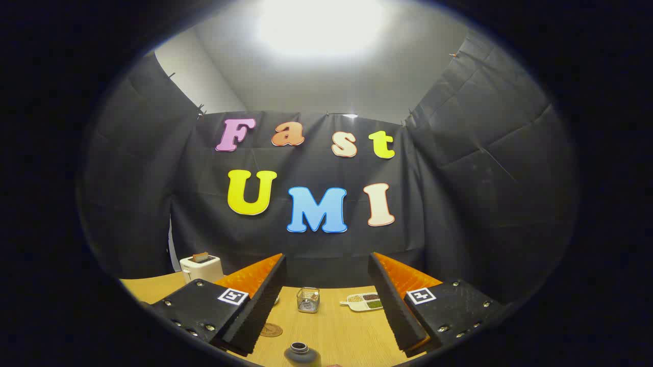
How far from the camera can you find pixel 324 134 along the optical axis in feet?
3.531

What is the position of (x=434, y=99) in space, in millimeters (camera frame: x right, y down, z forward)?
(633, -637, 728)

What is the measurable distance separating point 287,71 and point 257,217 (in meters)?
2.399

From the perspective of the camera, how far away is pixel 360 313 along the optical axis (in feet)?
1.407

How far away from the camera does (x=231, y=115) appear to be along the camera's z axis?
3.555ft

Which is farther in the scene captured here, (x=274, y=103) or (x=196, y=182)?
(x=274, y=103)

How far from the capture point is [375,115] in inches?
96.97

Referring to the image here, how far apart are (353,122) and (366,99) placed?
5.032 ft

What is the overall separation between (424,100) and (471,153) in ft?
1.975

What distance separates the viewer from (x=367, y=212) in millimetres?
885

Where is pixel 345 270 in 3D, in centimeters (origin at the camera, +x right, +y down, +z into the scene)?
(7.2, 47.2, 76.6)

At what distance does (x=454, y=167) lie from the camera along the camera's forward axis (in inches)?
24.90

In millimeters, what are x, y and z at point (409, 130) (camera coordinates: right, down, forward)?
(582, -512, 1072)

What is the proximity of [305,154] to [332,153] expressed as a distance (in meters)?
0.168

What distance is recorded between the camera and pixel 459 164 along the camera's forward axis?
23.58 inches

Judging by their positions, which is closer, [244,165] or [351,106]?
[244,165]

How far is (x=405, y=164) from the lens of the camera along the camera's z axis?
100.9cm

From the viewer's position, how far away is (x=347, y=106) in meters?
2.390

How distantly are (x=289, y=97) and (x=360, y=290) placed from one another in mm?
2945

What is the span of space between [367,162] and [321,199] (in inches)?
15.38

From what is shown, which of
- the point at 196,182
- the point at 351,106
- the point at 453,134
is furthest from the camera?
the point at 351,106

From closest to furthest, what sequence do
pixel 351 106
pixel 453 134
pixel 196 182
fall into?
pixel 453 134
pixel 196 182
pixel 351 106
